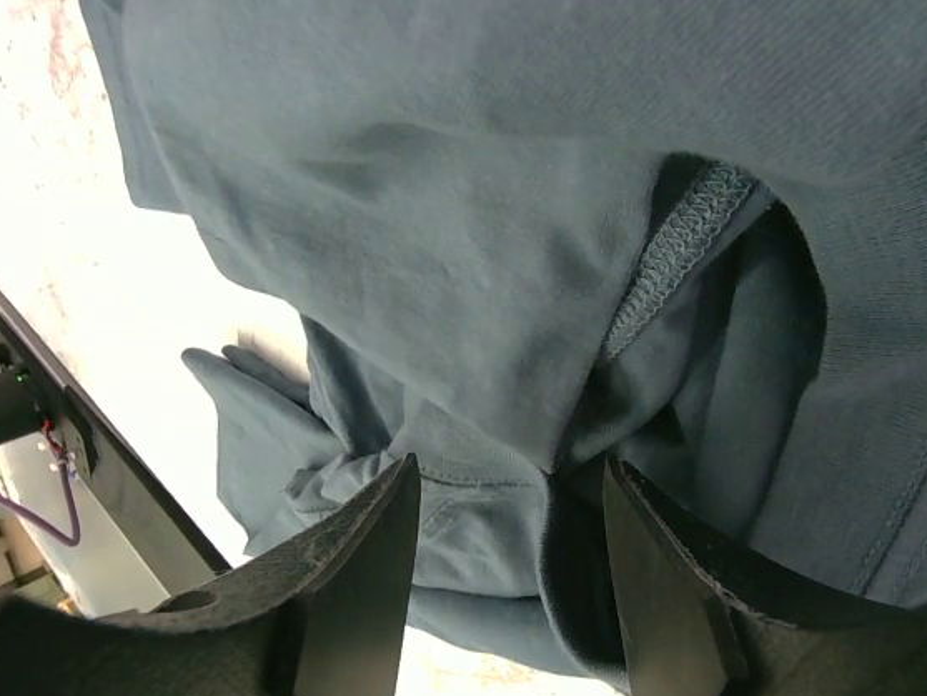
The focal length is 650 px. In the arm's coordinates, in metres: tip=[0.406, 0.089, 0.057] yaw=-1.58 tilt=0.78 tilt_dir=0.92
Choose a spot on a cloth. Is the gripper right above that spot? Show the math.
Cloth: at (460, 193)
Going straight down, the gripper lands at: (524, 468)
Error right in the picture ≈ -0.012 m
Error up in the picture ≈ 0.062 m
Picture right, in the arm's axes = (cos(yaw), sin(yaw)) = (cos(-1.58), sin(-1.58)) = (-0.009, -1.000)
Picture up, in the arm's axes = (-sin(yaw), cos(yaw)) = (1.000, -0.009)
Move = error right * picture right + error up * picture up = -0.012 * (-0.009, -1.000) + 0.062 * (1.000, -0.009) = (0.062, 0.011) m
Goal = tip + move = (0.406, 0.089) + (0.062, 0.011) = (0.468, 0.100) m
Length of the move = sqrt(0.062^2 + 0.011^2) = 0.063 m
Lined up (within 0.02 m)? 0.063 >= 0.02, so no
